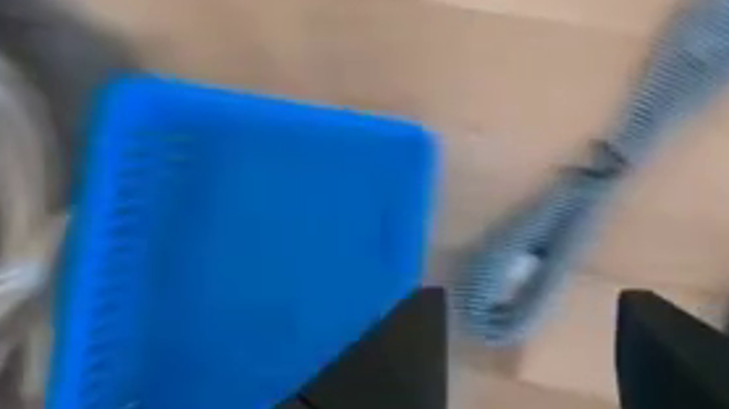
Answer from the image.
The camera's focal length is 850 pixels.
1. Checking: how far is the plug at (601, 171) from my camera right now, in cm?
About 32.3 centimetres.
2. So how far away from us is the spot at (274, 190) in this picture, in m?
Somewhere near 0.341 metres.
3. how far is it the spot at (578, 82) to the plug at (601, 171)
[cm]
My estimate is 3.6 centimetres.
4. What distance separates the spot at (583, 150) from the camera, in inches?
I'd say 12.9 inches.
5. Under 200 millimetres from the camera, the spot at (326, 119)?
no
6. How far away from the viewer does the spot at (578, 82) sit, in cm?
Close to 32.6 centimetres.
